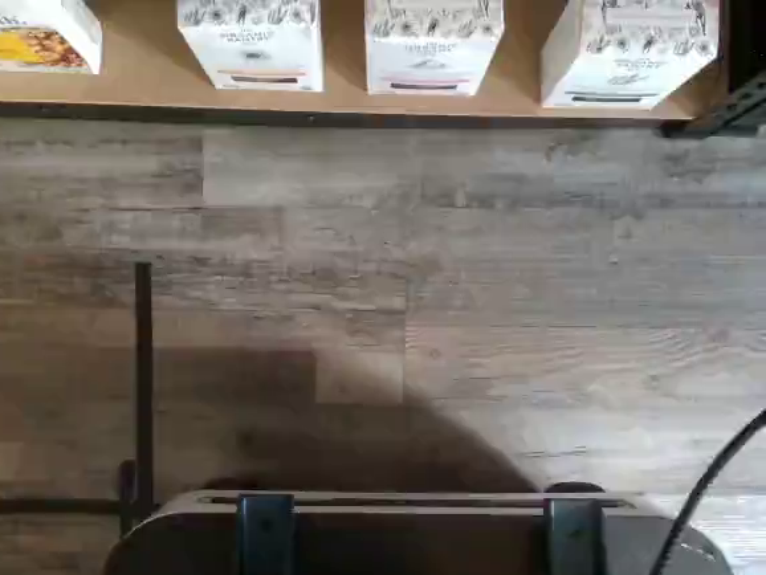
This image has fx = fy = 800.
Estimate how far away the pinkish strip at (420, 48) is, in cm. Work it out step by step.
Physical span ≈ 11.8 cm
Endpoints: (366, 48), (496, 48)
Apparent span = 496 − 366 = 130 px
Distance = focal length × physical span / apparent span = 800 × 11.8 / 130 = 72.6 cm
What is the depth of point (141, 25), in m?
0.898
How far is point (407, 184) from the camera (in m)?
0.962
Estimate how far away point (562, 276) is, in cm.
95.6
